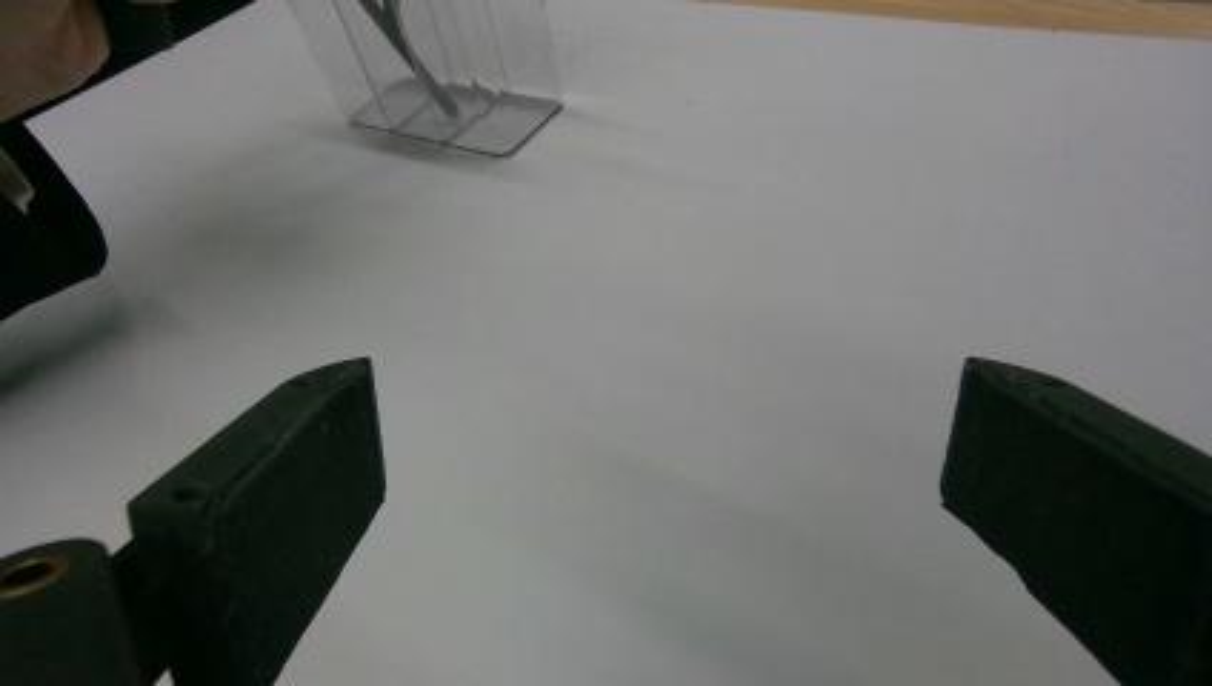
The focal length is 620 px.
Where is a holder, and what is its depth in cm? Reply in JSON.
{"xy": [435, 64], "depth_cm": 29.5}
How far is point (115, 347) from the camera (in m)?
0.267
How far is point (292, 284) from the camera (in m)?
0.278
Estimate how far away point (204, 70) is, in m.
0.463
